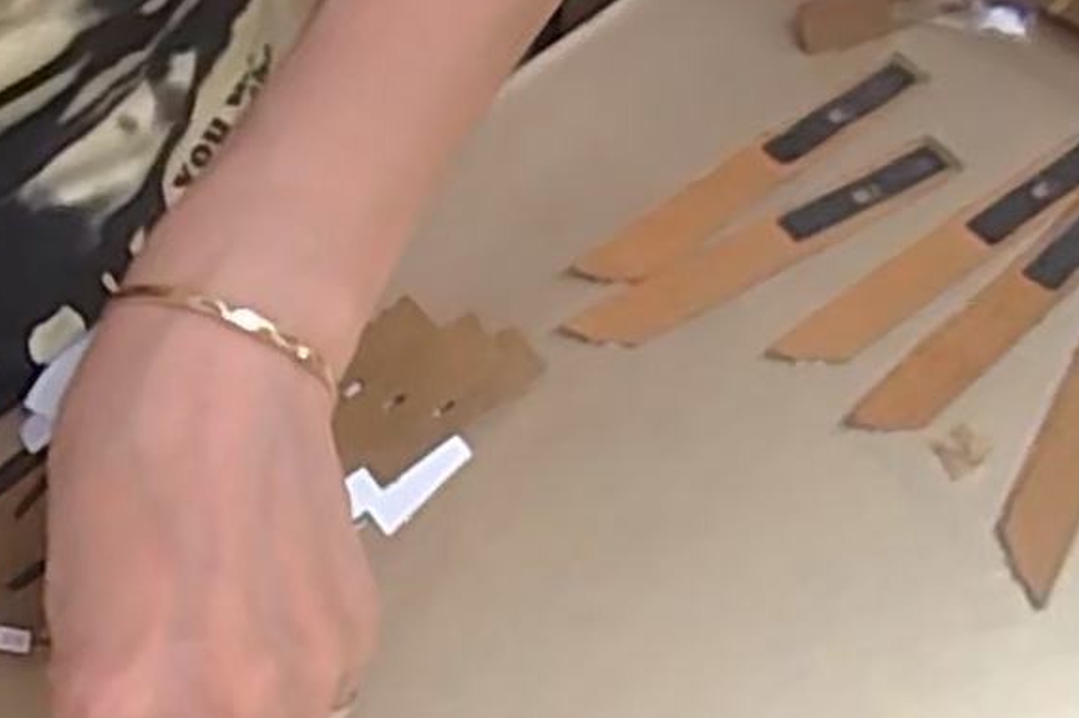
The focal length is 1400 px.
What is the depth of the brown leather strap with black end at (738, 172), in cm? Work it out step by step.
Edges: (594, 281), (915, 66)
Real size ≈ 11.1 cm
Apparent size = √((915 − 594)² + (281 − 66)²) = 386 px
Distance from the camera = focal length × real size / apparent size = 1400 × 11.1 / 386 = 40.3 cm
